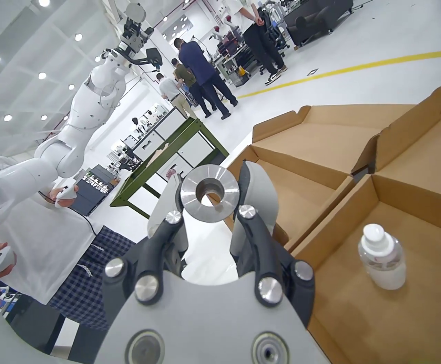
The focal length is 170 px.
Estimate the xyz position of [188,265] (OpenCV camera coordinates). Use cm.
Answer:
(-7.0, 25.4, 46.0)

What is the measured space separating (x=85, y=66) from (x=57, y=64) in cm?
95.1

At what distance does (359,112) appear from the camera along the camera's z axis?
1.266 ft

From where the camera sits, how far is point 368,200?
237mm

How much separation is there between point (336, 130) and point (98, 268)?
0.94 meters

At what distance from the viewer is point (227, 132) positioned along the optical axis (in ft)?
8.82

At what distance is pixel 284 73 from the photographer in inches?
105.54

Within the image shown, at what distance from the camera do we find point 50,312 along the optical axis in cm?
83.5

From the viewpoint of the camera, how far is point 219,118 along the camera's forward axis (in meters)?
3.56

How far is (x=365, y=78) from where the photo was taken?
1293 mm

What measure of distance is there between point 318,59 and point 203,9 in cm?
522.7

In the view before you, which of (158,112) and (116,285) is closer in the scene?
(116,285)

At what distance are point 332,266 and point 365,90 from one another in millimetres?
1651

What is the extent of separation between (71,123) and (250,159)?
60.6 cm

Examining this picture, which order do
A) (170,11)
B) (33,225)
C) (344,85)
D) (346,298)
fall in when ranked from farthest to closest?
1. (170,11)
2. (344,85)
3. (33,225)
4. (346,298)

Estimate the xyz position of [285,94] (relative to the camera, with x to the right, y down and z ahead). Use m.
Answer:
(0.967, -1.088, 2.141)

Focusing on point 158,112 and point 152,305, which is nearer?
point 152,305

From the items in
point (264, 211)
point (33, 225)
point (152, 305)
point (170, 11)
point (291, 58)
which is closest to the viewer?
point (152, 305)

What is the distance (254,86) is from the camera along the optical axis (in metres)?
3.36

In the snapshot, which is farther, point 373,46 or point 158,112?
point 158,112

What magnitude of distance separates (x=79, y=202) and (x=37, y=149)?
5.87m

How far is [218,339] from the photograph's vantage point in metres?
0.05

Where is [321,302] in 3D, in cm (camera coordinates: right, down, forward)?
(15.7, 18.5, 22.2)
